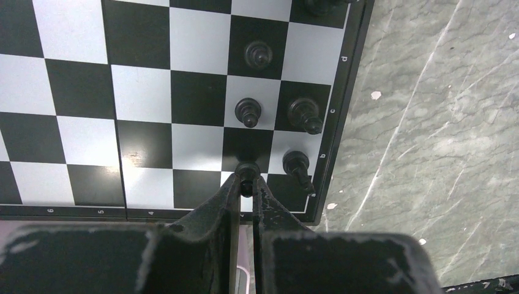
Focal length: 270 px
<question>Estimate the distance between the fingertips and the chequered board at (126, 79).</question>
<answer>Around 3.5 in to the chequered board at (126, 79).</answer>
<question>how far is the black pawn at (247, 110) away from the gripper tips</question>
<answer>I'd put it at 1.5 in.</answer>
